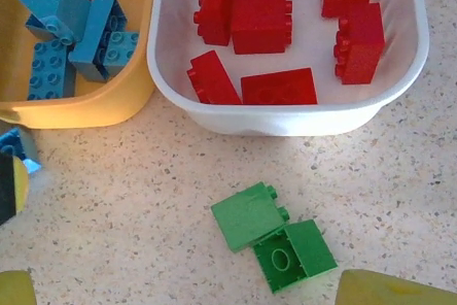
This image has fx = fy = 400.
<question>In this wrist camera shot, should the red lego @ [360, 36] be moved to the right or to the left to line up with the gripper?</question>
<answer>left</answer>
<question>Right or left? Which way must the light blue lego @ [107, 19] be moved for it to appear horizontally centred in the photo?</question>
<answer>right</answer>
